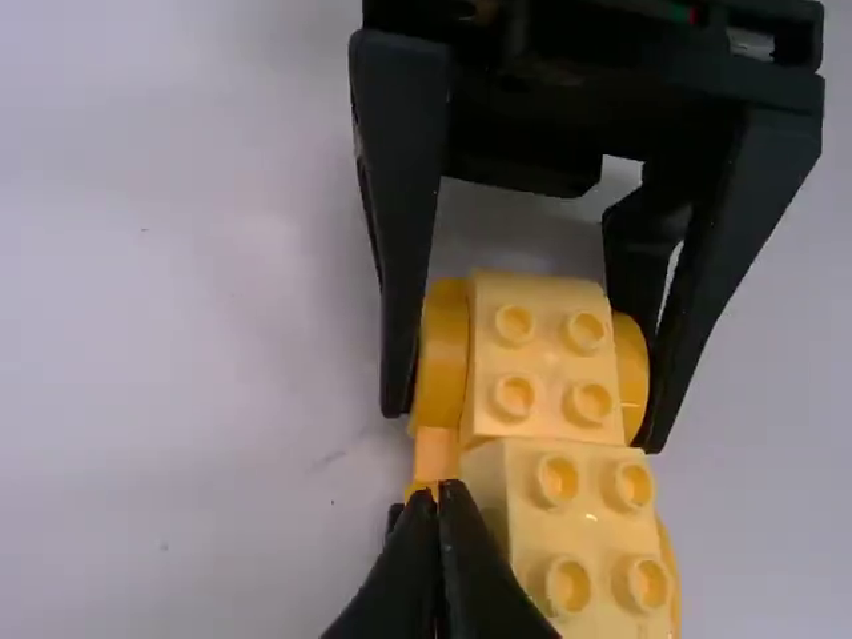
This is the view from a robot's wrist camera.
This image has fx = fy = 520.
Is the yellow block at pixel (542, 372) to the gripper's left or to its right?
I'm going with right.
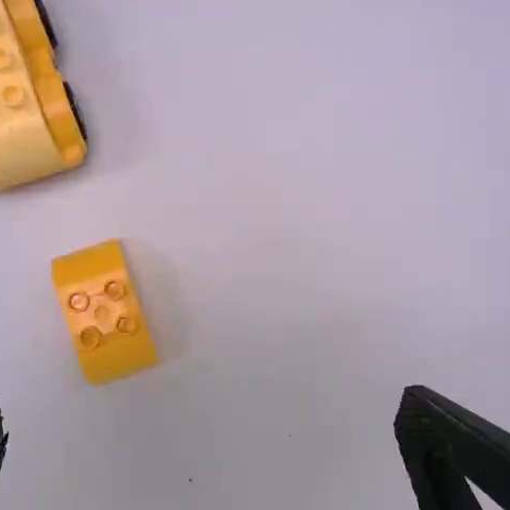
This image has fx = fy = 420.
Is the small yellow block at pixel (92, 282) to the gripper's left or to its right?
I'm going with left.
